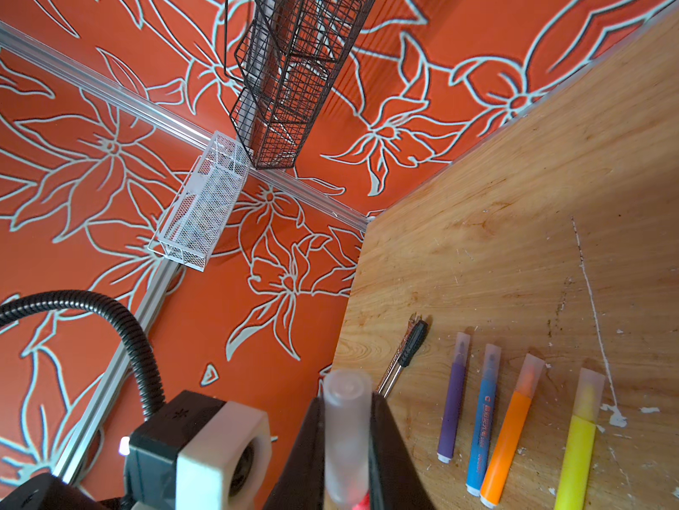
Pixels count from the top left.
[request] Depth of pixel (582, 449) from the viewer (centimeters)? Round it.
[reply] 21
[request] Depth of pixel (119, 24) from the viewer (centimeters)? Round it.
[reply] 52
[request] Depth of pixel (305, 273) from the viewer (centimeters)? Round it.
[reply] 78
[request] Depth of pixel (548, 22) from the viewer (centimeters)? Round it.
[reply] 34
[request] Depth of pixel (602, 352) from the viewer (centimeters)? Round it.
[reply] 23
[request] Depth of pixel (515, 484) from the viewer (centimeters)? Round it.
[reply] 25
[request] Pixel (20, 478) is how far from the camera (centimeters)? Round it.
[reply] 51
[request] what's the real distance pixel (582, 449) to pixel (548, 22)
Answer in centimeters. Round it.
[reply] 43
